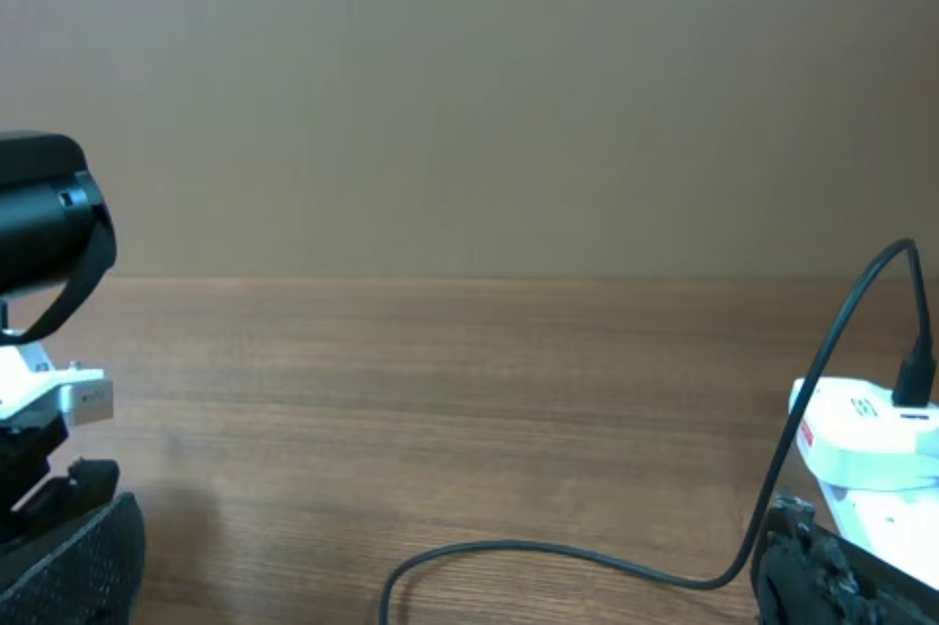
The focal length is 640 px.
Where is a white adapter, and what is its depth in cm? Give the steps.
Pixel: (875, 444)
Edges: (868, 489), (897, 406)
Size in the image = √((897 − 868)² + (489 − 406)²) = 88 px
Real size ≈ 4.3 cm
Distance = focal length × real size ÷ size in the image = 640 × 4.3 ÷ 88 = 31.3 cm
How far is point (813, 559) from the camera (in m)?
0.08
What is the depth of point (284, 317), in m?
0.60
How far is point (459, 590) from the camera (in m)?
0.30
